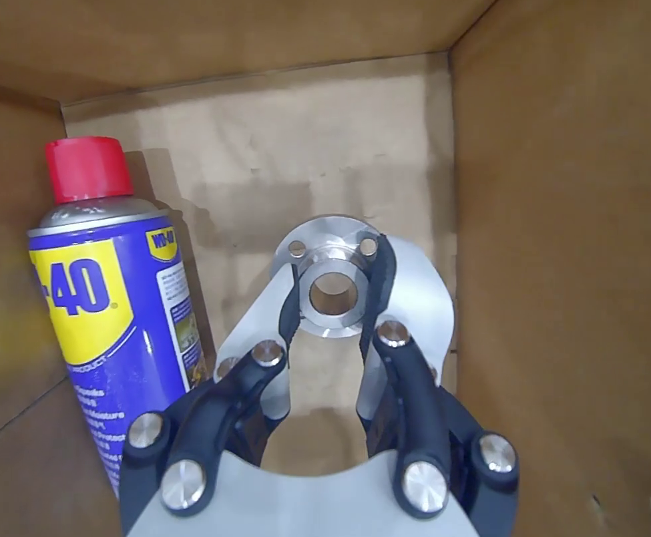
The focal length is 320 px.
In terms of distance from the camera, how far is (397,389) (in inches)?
3.10

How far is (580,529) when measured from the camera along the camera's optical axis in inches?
4.02

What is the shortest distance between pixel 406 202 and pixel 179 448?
0.518 feet

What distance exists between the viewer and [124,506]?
60mm

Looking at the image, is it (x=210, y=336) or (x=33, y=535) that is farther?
(x=210, y=336)

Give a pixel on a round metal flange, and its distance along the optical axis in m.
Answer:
[319, 236], 0.128 m

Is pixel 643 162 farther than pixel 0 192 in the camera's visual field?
No

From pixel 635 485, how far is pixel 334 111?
0.613ft

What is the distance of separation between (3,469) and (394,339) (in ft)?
0.552

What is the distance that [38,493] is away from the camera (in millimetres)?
131

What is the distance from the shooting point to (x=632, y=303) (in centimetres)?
7.8

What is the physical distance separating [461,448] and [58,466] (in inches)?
7.38

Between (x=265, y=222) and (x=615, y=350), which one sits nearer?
(x=615, y=350)

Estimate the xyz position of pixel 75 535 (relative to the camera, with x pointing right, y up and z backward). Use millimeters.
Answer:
(-127, -136, -146)

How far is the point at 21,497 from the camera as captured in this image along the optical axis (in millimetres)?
123

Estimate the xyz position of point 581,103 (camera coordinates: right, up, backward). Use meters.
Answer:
(0.071, 0.046, -0.085)

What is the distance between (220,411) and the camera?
0.242 feet

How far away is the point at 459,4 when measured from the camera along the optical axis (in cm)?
11.3
